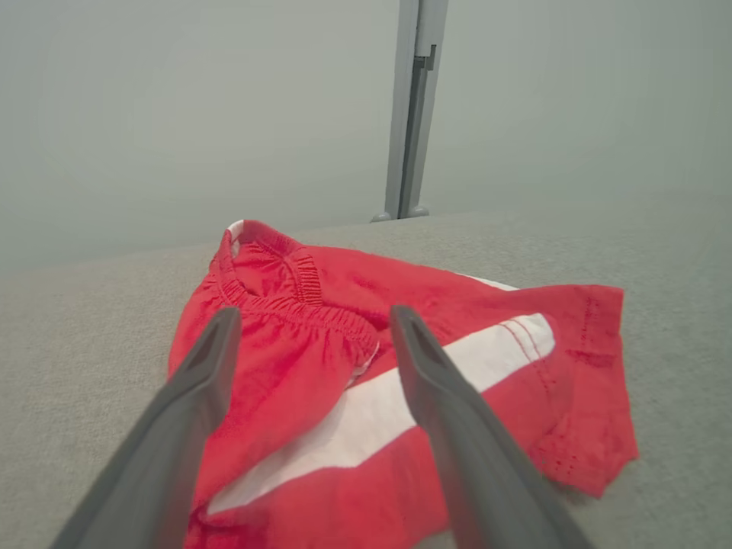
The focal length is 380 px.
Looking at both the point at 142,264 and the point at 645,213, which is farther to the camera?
the point at 645,213

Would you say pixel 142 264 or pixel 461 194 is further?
pixel 461 194

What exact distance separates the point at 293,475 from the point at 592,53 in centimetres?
80.3

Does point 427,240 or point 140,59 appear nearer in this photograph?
point 427,240

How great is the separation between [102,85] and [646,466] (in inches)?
25.50

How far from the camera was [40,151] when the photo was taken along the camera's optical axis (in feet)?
1.548

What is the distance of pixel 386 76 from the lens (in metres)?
0.583

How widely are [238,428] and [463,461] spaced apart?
9.5 centimetres

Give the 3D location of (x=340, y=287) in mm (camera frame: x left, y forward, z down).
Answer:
(18, 263, 10)

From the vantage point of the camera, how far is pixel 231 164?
57.4 centimetres

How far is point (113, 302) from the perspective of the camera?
0.870 feet

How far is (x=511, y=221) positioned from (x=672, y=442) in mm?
243

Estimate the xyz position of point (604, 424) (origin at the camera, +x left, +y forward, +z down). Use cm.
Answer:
(-10.9, 18.6, 6.9)

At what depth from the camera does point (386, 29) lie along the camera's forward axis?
54.4 cm

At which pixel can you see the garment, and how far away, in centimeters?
[520, 374], 16.9 centimeters

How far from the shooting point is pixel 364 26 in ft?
1.748

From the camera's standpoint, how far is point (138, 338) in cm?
23.0

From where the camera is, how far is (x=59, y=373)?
20.4 centimetres
